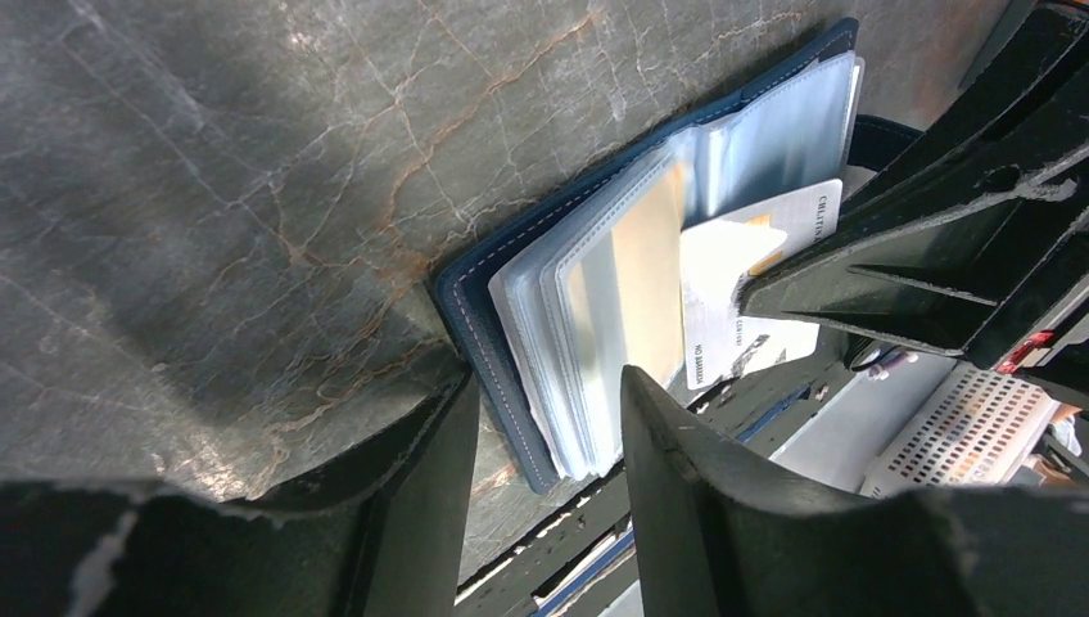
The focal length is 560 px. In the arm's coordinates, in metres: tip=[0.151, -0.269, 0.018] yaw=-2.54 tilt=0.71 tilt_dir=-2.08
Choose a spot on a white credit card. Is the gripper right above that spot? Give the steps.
White credit card: pixel (735, 346)
Spot straight below the gripper: (546, 379)
Offset right in the image ≈ 0.086 m
Offset up in the image ≈ -0.029 m (measured parallel to the ground, though from here the point appears above the landing spot)
Image right, in the arm's axes = (cos(yaw), sin(yaw)) = (cos(-2.54), sin(-2.54)) = (-0.824, -0.566)
Image up, in the arm's axes = (-sin(yaw), cos(yaw)) = (0.566, -0.824)
Move = offset right × image right + offset up × image up = 0.086 × (-0.824, -0.566) + (-0.029) × (0.566, -0.824) = (-0.087, -0.025) m
New position = tip + move = (0.151, -0.269) + (-0.087, -0.025) = (0.064, -0.294) m
Distance to move = √((-0.087)² + (-0.025)²) = 0.091 m
Lined up (within 0.02 m)? 0.091 ≥ 0.02, so no
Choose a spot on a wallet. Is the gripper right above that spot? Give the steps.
Wallet: pixel (882, 138)
Spot straight below the gripper: (546, 379)
Offset right in the image ≈ 0.158 m
Offset up in the image ≈ 0.036 m
Image right, in the arm's axes = (cos(yaw), sin(yaw)) = (cos(-2.54), sin(-2.54)) = (-0.824, -0.566)
Image up, in the arm's axes = (-sin(yaw), cos(yaw)) = (0.566, -0.824)
Move = offset right × image right + offset up × image up = 0.158 × (-0.824, -0.566) + 0.036 × (0.566, -0.824) = (-0.110, -0.119) m
New position = tip + move = (0.151, -0.269) + (-0.110, -0.119) = (0.041, -0.388) m
Distance to move = √((-0.110)² + (-0.119)²) = 0.162 m
Lined up (within 0.02 m)? 0.162 ≥ 0.02, so no
